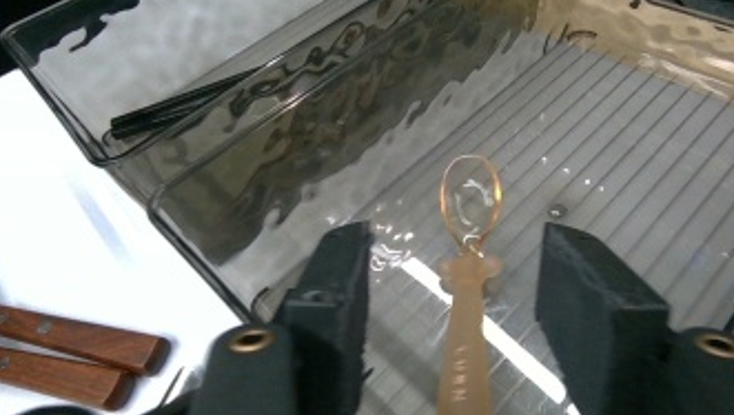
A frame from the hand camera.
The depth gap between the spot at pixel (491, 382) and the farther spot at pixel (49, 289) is 0.082 m.
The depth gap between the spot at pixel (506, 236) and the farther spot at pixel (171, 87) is 0.126 m.
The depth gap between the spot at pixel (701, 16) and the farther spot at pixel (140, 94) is 0.096 m.
